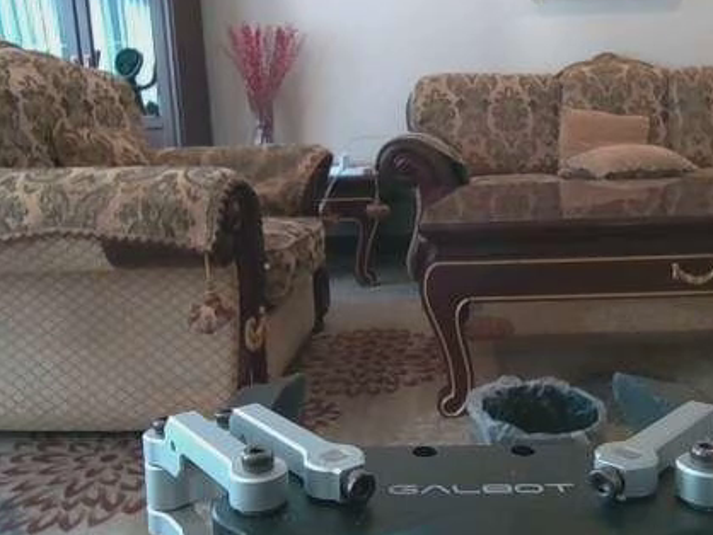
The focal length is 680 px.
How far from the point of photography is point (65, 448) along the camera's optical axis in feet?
5.707

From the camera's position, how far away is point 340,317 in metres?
2.663

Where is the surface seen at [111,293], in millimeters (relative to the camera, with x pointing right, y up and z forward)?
(-556, -59, 1602)

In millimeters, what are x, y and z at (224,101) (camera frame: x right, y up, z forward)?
(-741, 944, 3847)

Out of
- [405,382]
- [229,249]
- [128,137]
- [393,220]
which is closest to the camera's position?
[229,249]

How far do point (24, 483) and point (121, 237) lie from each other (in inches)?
24.51

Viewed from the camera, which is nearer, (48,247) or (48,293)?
(48,247)

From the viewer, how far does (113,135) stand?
84.05 inches

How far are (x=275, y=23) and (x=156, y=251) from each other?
8.593 ft

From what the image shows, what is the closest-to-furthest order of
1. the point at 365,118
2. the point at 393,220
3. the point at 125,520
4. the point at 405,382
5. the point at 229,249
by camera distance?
the point at 125,520
the point at 229,249
the point at 405,382
the point at 393,220
the point at 365,118

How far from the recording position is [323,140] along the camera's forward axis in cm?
373.8

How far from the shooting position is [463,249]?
5.396 feet

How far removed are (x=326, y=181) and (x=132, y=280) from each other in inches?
41.24

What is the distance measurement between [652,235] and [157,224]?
1131 mm

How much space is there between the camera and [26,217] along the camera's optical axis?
4.760 feet

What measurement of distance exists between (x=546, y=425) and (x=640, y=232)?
582mm

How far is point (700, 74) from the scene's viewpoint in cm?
319.4

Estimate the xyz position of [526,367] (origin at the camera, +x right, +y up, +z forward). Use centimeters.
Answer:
(52.2, -30.6, 203.6)

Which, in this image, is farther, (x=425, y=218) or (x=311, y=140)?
(x=311, y=140)

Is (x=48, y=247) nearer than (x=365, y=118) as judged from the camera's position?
Yes

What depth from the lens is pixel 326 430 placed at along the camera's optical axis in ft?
5.707

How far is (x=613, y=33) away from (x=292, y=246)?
2527mm

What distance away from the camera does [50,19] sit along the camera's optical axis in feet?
11.561
